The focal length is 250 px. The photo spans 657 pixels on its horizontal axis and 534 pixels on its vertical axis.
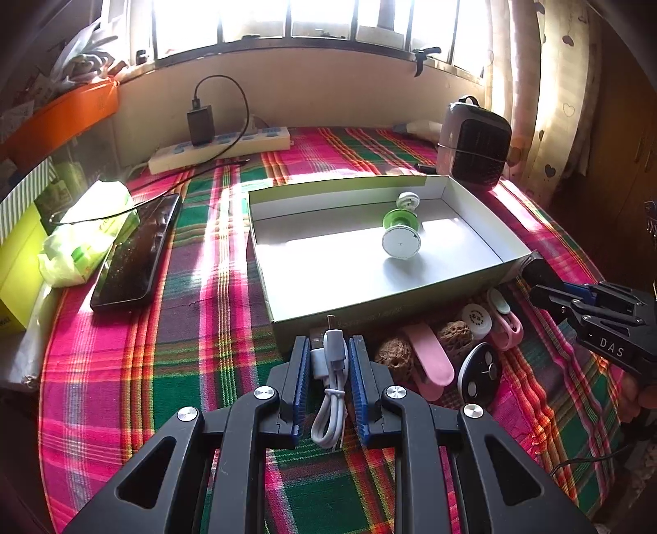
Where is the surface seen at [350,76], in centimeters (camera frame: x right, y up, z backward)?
(4.9, 44.4, -42.3)

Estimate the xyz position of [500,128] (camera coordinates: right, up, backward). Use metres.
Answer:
(0.249, 0.217, -0.254)

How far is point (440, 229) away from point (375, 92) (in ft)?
1.408

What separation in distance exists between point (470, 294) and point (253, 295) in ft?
0.575

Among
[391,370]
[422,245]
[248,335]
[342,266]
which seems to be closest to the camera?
[391,370]

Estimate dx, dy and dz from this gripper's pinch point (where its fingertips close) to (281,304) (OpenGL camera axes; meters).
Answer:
(-0.033, 0.017, -0.047)

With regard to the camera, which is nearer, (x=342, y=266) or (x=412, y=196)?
(x=342, y=266)

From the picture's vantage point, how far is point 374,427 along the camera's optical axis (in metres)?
0.067

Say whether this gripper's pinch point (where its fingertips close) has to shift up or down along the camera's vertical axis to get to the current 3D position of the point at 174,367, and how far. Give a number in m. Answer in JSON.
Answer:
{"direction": "down", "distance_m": 0.024}

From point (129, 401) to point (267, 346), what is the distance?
11.0 cm

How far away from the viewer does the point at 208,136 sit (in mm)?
350

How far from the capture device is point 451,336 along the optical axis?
14.0cm

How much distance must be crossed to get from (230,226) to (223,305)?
0.315 ft

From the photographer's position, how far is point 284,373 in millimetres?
91

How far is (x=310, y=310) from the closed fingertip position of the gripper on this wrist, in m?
0.048

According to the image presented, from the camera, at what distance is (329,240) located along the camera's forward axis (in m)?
0.227

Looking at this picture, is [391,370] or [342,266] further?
[342,266]

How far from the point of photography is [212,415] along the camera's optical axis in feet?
0.225

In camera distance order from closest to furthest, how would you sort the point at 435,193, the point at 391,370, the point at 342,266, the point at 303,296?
the point at 391,370, the point at 303,296, the point at 342,266, the point at 435,193

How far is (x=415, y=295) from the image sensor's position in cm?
15.2

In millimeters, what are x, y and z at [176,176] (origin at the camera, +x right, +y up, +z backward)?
(-243, 165, -328)

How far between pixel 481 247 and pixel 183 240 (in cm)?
31.2

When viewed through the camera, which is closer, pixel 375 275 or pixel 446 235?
pixel 375 275

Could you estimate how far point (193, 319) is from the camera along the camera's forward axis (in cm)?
16.6

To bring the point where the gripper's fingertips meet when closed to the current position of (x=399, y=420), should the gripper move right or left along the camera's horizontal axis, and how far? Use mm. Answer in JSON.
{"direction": "right", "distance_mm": 23}

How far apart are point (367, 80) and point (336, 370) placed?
593 millimetres

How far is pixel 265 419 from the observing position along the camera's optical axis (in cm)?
6.9
